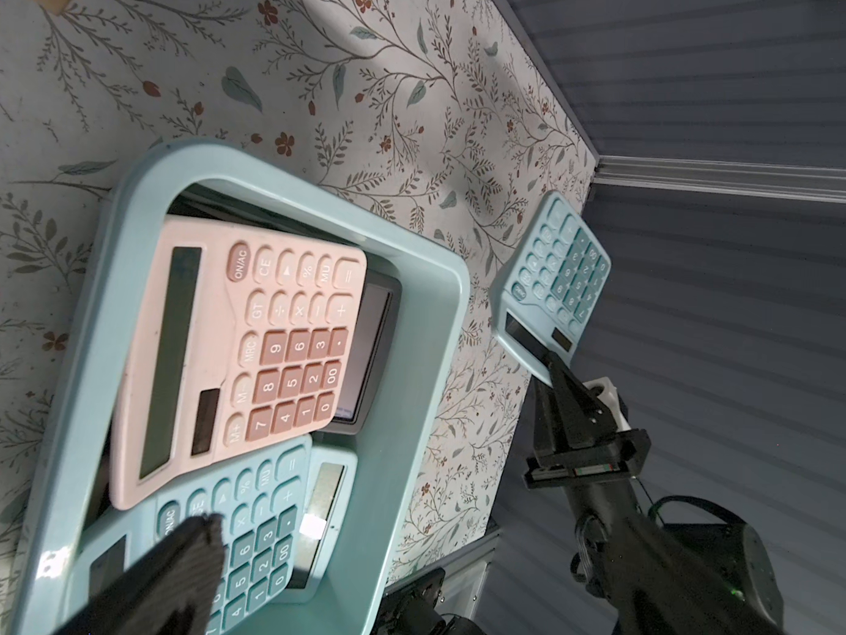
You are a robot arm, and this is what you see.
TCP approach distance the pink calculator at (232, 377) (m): 0.109
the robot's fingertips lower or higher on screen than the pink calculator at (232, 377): lower
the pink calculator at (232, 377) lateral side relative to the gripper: left
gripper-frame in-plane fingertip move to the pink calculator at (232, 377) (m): left: 0.090; down: 0.039
